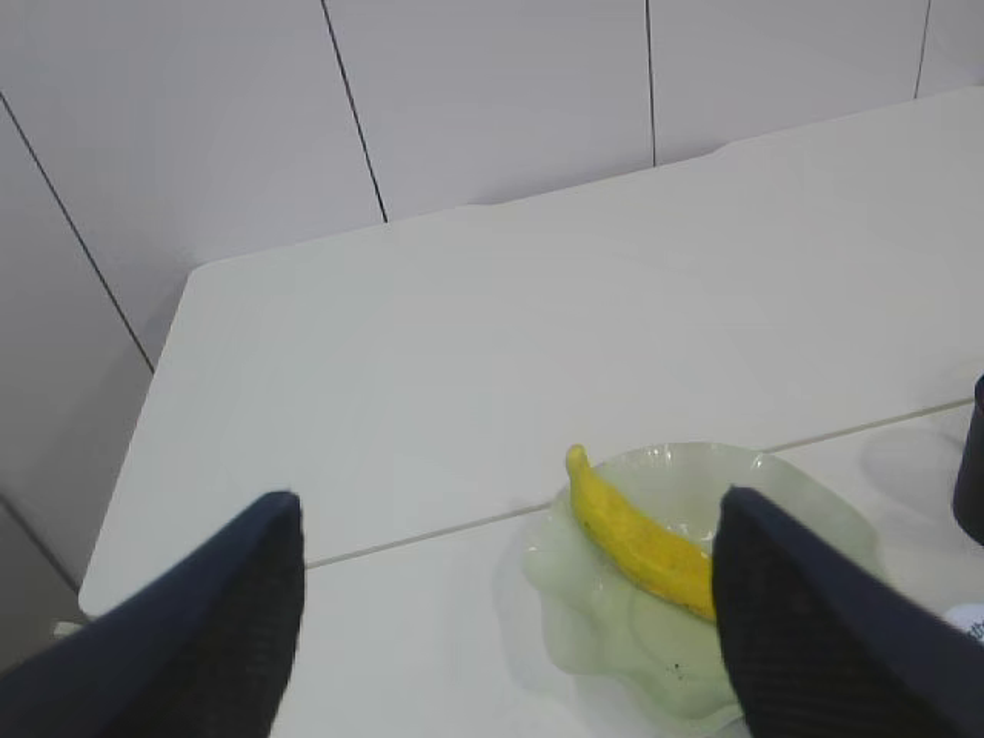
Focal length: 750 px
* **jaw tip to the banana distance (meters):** 0.42
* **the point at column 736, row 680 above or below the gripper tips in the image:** below
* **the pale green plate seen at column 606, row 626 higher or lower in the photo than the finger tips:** lower
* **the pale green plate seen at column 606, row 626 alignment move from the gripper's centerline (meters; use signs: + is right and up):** [0.07, -0.28]
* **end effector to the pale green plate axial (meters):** 0.30
